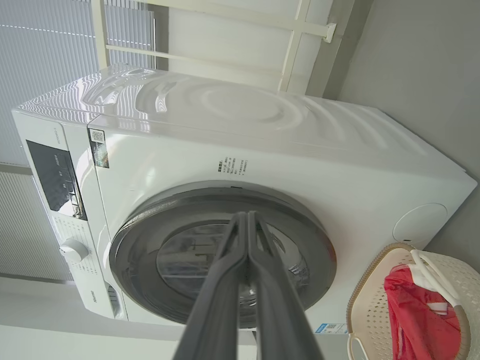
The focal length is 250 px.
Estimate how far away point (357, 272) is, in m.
0.566
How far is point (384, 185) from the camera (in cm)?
42.9
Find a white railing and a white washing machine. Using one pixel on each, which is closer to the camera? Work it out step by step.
White railing: at (296, 24), depth ≈ 102.4 cm
White washing machine: at (165, 150), depth ≈ 39.6 cm
Comparison: 39.6 < 102.4
Closer: white washing machine
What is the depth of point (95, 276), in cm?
59.9
